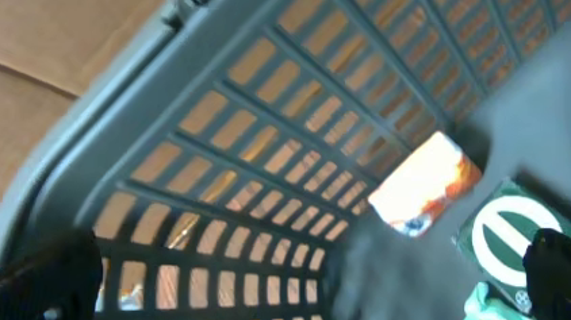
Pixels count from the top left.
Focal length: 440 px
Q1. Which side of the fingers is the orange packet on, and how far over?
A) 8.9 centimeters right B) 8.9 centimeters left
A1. A

